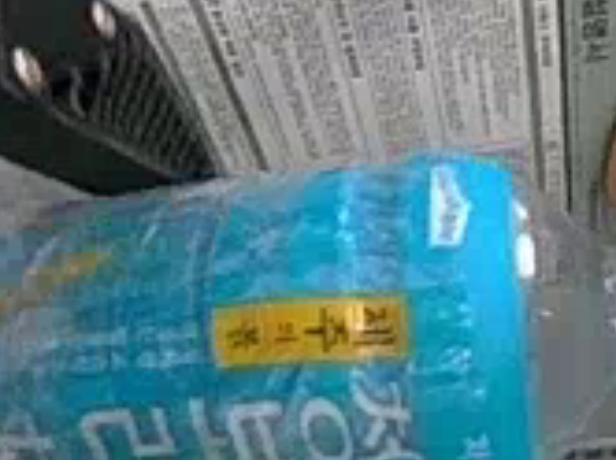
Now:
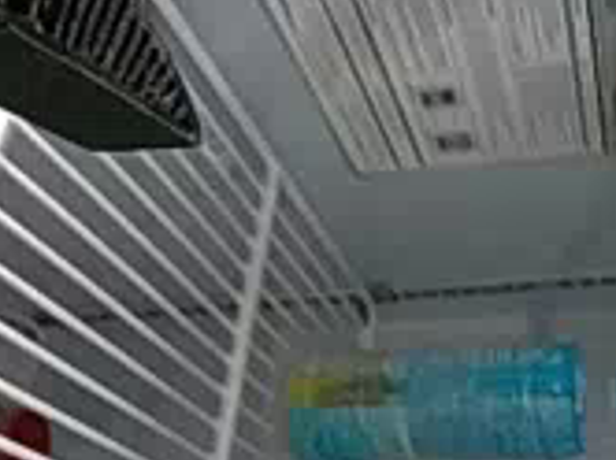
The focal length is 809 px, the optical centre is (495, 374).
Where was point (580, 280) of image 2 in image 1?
hidden
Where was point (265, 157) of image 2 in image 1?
hidden
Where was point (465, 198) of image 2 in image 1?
hidden
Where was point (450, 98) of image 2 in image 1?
hidden
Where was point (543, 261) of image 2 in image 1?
hidden
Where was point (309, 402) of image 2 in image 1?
out of view
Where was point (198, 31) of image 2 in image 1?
out of view
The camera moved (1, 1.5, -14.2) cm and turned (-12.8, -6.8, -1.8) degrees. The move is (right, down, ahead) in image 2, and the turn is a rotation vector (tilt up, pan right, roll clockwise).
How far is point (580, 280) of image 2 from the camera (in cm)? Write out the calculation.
Match in image 1: hidden, so can't triangulate
Estimated depth ≈ 55.7 cm
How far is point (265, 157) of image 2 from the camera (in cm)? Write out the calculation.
Match in image 1: hidden, so can't triangulate
Estimated depth ≈ 42.5 cm
